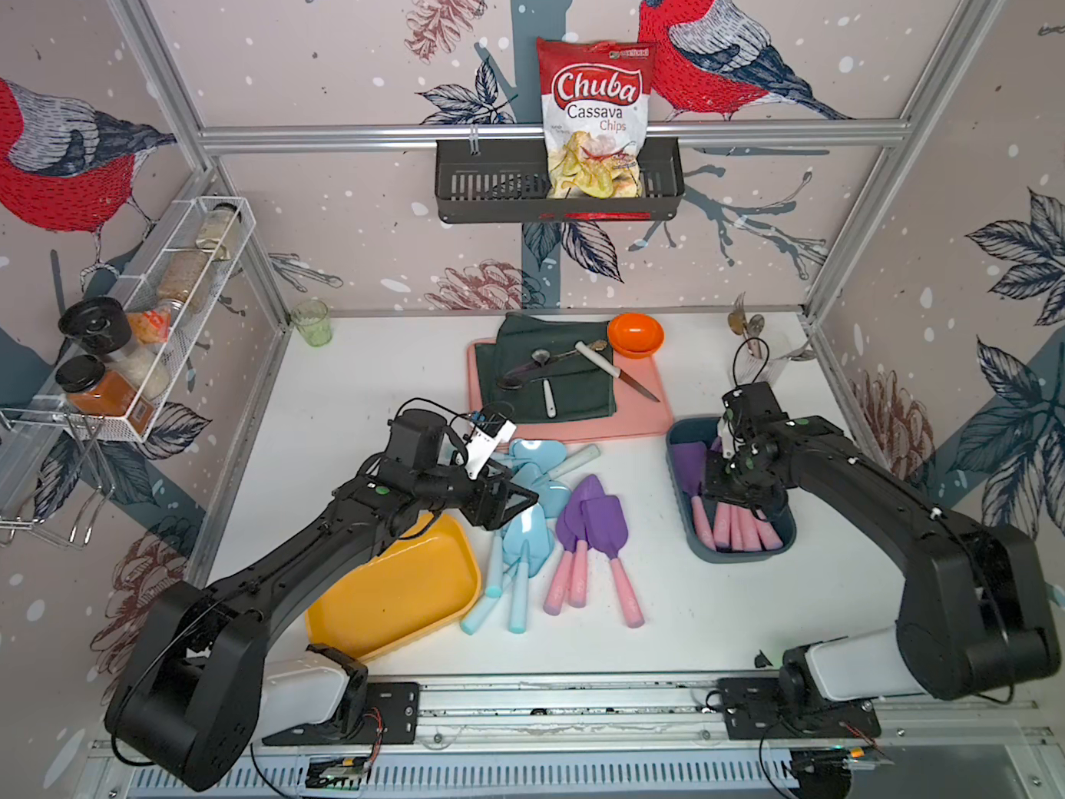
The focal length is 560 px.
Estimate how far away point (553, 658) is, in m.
0.800
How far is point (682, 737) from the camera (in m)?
0.738
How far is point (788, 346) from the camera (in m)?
1.020
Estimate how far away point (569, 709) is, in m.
0.763
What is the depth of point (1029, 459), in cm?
75.5
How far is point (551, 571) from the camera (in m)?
0.862
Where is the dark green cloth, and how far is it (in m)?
(529, 350), 1.156 m
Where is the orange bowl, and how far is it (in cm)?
(629, 334), 112.8 cm
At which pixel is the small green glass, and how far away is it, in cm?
(311, 316), 118.6 cm
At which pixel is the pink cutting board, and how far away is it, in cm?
(643, 407), 106.7 cm
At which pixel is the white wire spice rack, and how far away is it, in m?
(144, 338), 0.696 m
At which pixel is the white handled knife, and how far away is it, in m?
(583, 349), 1.140 m
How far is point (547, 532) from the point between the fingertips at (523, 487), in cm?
12.9
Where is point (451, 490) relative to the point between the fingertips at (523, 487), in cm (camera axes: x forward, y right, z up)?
-9.5, -9.4, 1.8
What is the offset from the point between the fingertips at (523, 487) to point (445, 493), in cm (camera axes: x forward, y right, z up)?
-9.9, -10.0, 1.5
